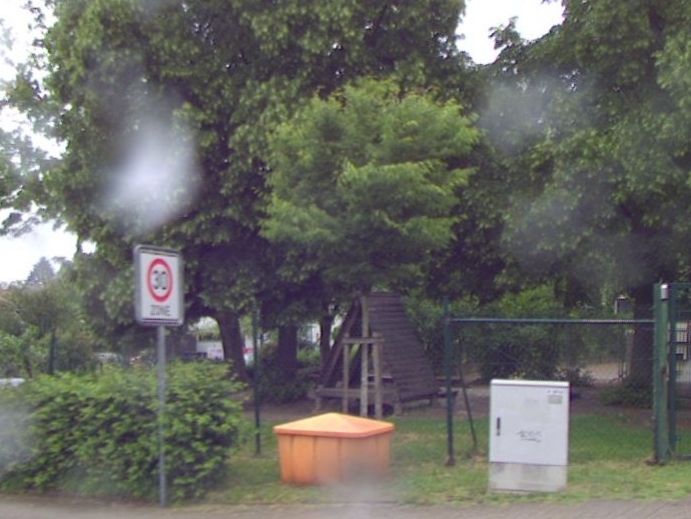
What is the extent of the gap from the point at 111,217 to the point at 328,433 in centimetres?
971

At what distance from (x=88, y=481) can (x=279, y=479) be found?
2.94 meters

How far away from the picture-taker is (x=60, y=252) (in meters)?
22.6

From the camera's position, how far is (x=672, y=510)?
9251 mm

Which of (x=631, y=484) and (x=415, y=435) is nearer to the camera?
(x=631, y=484)

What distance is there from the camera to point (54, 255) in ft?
73.9

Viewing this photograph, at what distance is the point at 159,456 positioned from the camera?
12.5m

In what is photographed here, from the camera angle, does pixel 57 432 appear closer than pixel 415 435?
Yes

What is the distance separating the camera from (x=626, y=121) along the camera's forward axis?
18.6 m

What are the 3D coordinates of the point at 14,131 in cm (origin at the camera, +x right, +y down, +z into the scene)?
(-1011, -374, 2952)

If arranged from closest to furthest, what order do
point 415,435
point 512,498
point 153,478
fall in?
point 512,498
point 153,478
point 415,435

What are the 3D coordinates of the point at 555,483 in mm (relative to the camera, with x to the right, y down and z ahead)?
(2157, 2254, 10519)

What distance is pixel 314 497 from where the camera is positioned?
11145 mm

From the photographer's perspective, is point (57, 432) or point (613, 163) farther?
point (613, 163)

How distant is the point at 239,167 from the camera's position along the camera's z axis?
1904 cm

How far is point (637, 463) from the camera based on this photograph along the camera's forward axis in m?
11.7

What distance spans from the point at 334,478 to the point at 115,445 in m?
3.12

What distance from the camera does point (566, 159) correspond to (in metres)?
18.7

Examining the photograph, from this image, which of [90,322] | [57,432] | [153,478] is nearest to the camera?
[153,478]

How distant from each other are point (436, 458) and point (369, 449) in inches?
42.8

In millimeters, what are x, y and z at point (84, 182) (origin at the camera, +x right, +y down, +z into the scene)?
(-5536, -1557, 20560)

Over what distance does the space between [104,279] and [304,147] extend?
263 inches

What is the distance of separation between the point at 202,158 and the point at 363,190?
5.97 metres
